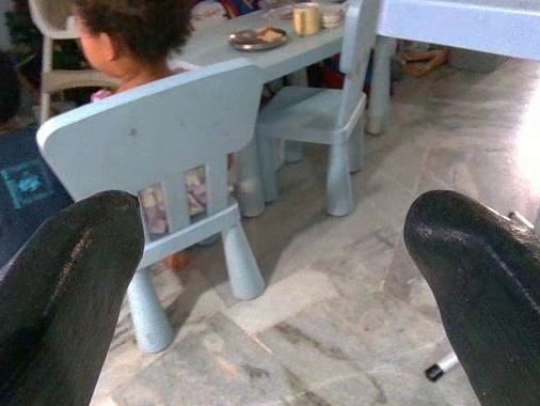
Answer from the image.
Of the two, the small chair at pixel (162, 147) and pixel (440, 396), the farther is pixel (440, 396).
Looking through the camera, pixel (94, 129) is about 62.2 centimeters away.
The estimated depth of pixel (86, 222) from the camera is 7.7 centimeters.
The estimated depth of pixel (400, 399) from the camera is 91.3 centimeters.
Compared with pixel (82, 267), pixel (318, 255) is farther from the lens by 115.3 centimeters.
The distance separating the small chair at pixel (162, 147) and pixel (86, 222) is roughly 66.8 centimeters.
In camera coordinates, pixel (416, 231) has a depth of 10.0 centimeters.
